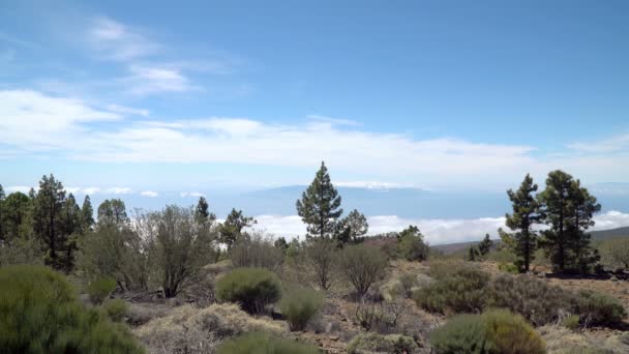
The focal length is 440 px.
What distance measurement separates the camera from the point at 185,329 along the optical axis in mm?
9367

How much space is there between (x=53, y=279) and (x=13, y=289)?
1923 millimetres

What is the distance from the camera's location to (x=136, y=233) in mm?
19047

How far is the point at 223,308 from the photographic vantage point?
11.6m

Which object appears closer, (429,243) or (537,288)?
(537,288)

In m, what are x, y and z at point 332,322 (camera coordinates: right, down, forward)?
(0.53, 4.29, 12.95)

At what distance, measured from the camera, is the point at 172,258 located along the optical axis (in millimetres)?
17984

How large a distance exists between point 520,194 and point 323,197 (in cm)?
1771

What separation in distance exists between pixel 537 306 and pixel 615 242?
1100 inches

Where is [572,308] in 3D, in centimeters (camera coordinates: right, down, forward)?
(924, 472, 1569)

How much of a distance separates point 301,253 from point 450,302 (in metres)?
11.9

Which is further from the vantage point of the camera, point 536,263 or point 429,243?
point 429,243

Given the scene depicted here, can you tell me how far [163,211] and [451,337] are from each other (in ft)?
46.3

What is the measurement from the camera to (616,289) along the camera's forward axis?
2253 centimetres

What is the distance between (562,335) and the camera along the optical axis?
10930mm

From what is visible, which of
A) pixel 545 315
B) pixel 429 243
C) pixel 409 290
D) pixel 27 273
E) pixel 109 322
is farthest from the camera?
pixel 429 243

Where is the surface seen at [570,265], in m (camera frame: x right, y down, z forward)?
(17.97, 6.21, 30.77)

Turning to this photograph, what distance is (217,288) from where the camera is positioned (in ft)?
49.5

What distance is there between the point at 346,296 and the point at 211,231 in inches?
303

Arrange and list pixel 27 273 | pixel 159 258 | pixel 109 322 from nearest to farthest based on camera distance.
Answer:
pixel 109 322 → pixel 27 273 → pixel 159 258

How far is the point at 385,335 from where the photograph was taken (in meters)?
9.99

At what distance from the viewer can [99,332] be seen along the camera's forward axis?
4809 mm

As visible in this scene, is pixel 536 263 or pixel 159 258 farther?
pixel 536 263
